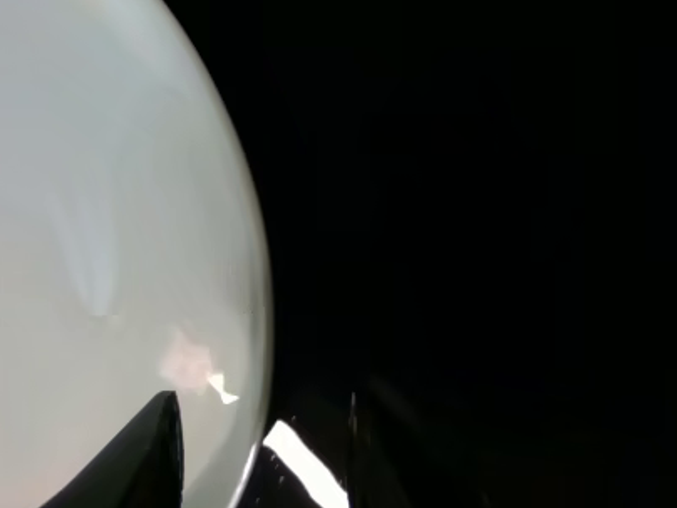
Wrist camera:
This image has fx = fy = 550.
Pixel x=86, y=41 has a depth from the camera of 4 inches.
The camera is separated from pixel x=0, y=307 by 5 inches.
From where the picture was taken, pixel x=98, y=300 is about 5 inches away.
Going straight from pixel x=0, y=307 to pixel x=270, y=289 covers 3 inches.
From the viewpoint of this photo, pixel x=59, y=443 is 5 inches away.
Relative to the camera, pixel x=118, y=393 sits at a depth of 5 inches.
